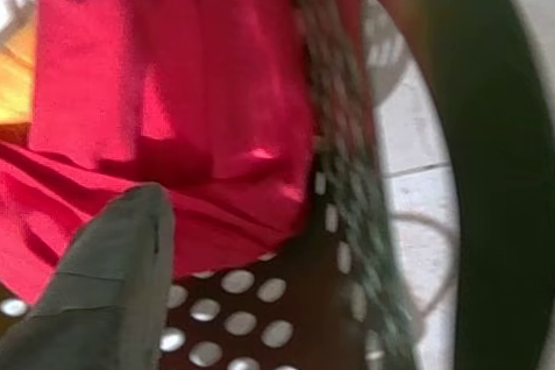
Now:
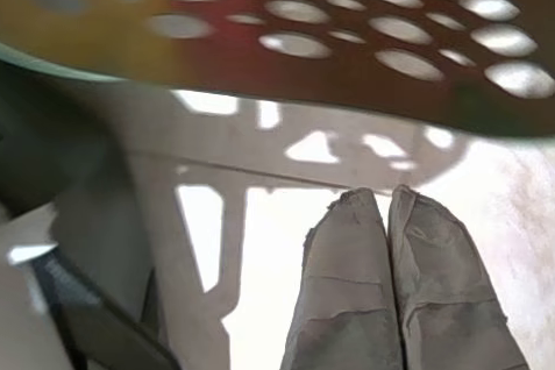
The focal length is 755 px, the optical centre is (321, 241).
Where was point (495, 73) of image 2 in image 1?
out of view
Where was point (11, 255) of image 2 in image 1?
out of view
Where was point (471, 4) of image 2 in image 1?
out of view
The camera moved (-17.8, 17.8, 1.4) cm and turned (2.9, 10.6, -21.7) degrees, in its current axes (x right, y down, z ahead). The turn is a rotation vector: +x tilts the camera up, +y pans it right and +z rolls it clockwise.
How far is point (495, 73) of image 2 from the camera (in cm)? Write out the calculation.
Match in image 1: out of view, so can't triangulate
Depth ~ 26.4 cm
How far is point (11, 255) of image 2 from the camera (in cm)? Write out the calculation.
Match in image 1: out of view, so can't triangulate
Depth ~ 34.6 cm
